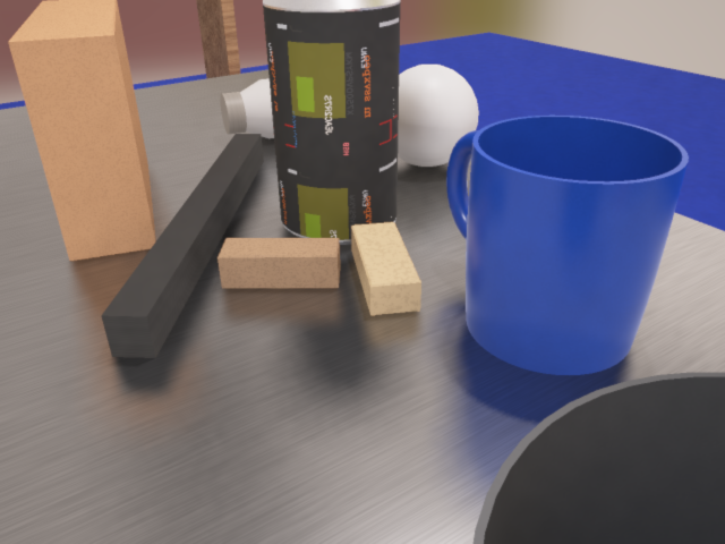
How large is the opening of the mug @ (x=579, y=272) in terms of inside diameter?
71 mm

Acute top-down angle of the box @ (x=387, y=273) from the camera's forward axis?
8 degrees

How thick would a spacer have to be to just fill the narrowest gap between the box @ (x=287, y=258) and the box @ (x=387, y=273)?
8 mm

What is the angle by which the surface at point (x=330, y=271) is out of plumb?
0 degrees

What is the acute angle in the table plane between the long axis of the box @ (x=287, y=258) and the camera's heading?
89 degrees

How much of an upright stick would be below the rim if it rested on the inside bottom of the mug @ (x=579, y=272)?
78 mm

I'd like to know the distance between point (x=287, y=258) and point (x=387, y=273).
48 mm

